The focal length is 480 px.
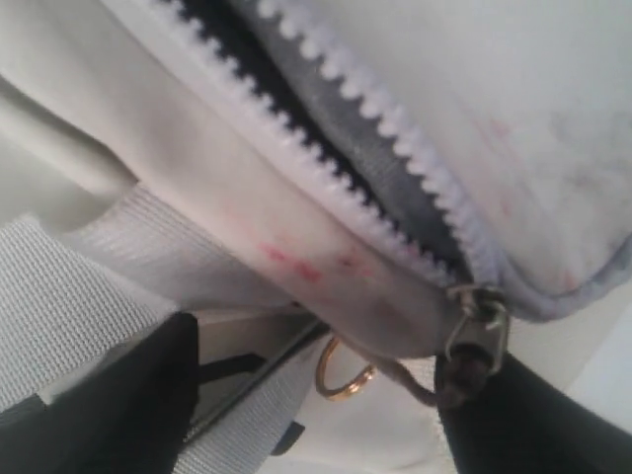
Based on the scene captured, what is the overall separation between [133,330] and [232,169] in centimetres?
5.0

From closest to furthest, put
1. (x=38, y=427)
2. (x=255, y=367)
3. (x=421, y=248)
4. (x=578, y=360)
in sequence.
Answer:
(x=38, y=427)
(x=421, y=248)
(x=255, y=367)
(x=578, y=360)

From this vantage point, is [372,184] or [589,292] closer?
[372,184]

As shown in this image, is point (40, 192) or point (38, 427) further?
point (40, 192)

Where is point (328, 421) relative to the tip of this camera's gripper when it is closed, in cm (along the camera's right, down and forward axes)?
(0.3, 3.5, 3.9)

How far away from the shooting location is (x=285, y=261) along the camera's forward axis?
0.302ft

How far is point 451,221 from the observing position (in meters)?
0.084

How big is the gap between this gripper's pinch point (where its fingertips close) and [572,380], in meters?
0.156

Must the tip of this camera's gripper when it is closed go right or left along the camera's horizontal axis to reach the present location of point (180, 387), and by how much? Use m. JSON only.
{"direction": "left", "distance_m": 0.029}

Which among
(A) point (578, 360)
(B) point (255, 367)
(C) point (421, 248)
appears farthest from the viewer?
(A) point (578, 360)

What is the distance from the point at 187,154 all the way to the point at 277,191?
0.054 feet

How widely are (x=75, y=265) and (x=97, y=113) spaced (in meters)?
0.040

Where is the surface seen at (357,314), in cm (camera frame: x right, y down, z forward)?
(0.9, 2.0, 9.8)

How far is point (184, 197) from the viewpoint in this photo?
0.087 m

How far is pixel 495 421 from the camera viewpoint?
8.7 cm

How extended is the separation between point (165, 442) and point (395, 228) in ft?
0.197

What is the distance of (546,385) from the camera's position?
8.7cm

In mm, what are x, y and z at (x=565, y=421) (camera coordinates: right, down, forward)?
(38, 31, 75)

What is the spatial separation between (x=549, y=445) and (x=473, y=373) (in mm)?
27

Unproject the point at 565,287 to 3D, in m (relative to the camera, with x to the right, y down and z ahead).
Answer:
(0.053, 0.015, 0.104)

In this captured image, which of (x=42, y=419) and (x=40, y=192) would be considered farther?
(x=40, y=192)

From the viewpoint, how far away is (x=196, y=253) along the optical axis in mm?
100

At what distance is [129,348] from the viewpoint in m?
0.110

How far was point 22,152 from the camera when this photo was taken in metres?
0.102

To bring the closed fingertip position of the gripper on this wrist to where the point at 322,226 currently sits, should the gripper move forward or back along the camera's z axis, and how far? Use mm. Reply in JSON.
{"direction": "back", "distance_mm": 31}

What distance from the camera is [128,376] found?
84 mm
